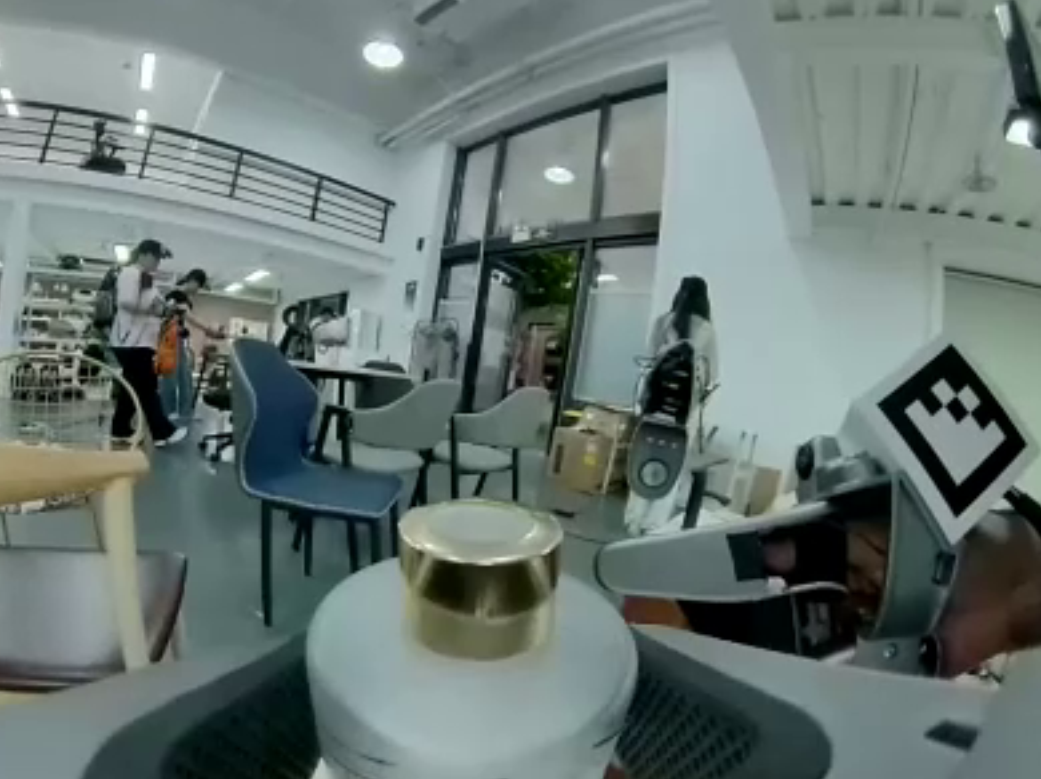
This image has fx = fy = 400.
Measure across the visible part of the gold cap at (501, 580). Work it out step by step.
Physical size ≈ 2.4 cm
Edges: (404, 580), (556, 580)
Apparent size = 556 - 404 = 152 px
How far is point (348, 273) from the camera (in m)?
6.014
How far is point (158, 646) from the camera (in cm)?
40.1
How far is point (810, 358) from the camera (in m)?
2.626
